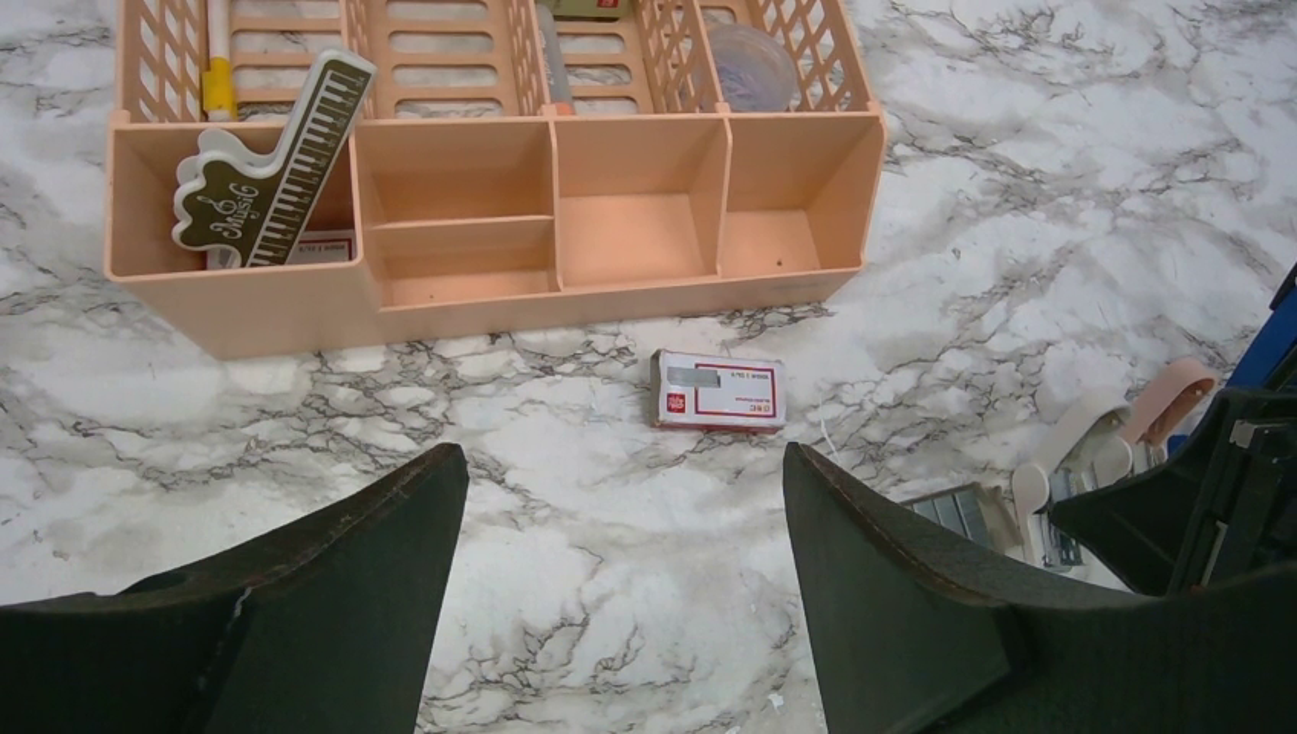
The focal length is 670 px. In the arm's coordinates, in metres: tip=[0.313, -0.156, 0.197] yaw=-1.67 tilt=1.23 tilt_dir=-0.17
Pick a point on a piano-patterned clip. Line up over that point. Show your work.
Piano-patterned clip: at (250, 191)
Where the gripper would land: (552, 541)
Error right in the image ~ -0.128 m
Error up in the image ~ 0.118 m
Image right, in the arm's axes = (cos(yaw), sin(yaw)) = (cos(-1.67), sin(-1.67)) = (-0.099, -0.995)
Image up, in the arm's axes = (-sin(yaw), cos(yaw)) = (0.995, -0.099)
Move = error right * image right + error up * image up = -0.128 * (-0.099, -0.995) + 0.118 * (0.995, -0.099) = (0.130, 0.116) m
New position = tip + move = (0.313, -0.156) + (0.130, 0.116) = (0.443, -0.040) m
Length of the move = sqrt(0.130**2 + 0.116**2) = 0.174 m
Already lined up (within 0.02 m)? 0.174 >= 0.02, so no
